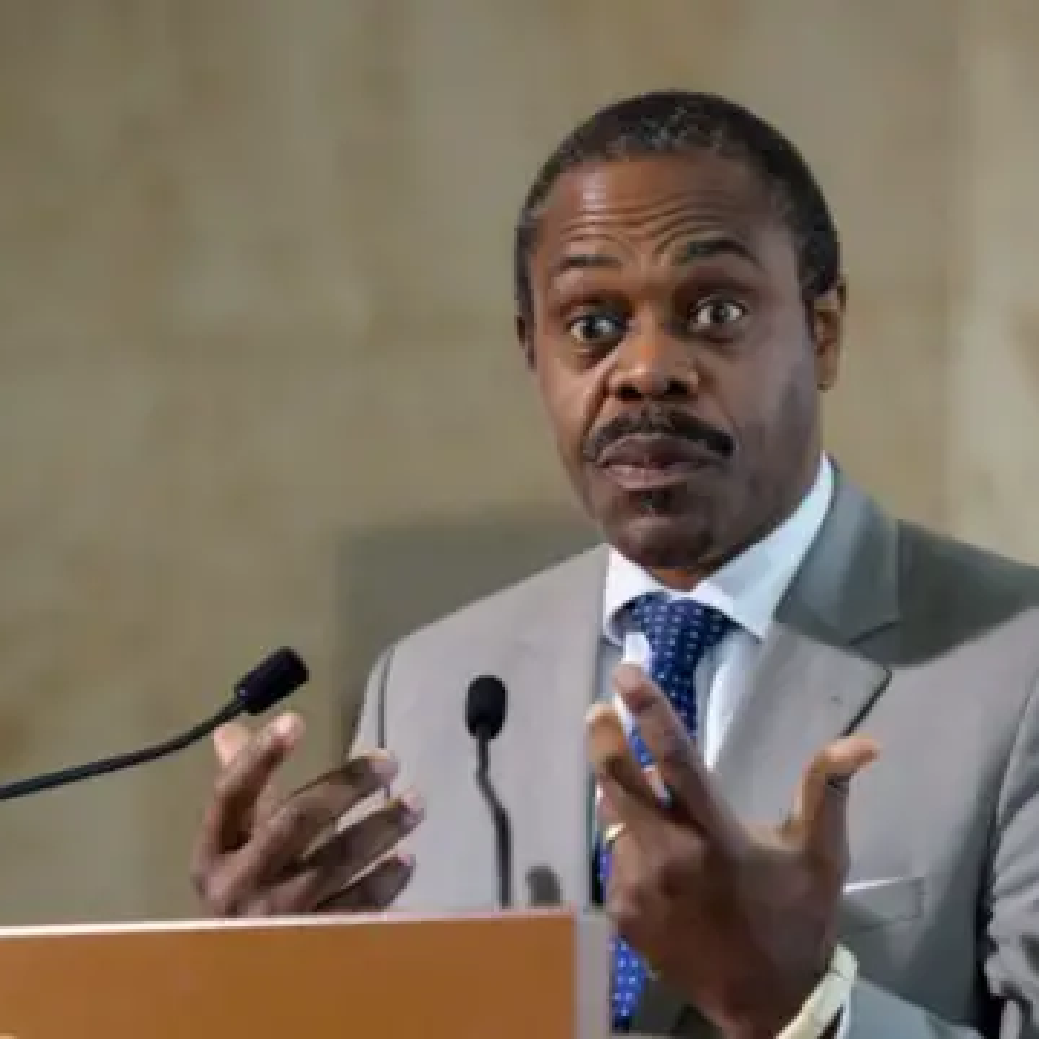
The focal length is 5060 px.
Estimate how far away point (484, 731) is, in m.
4.62
